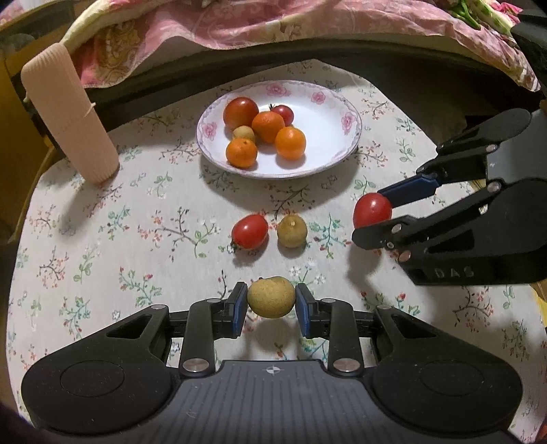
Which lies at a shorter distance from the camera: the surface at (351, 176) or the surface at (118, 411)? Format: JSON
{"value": "surface at (118, 411)"}

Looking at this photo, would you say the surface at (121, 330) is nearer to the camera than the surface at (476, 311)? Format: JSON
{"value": true}

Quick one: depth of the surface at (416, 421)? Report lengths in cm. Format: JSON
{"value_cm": 3.5}

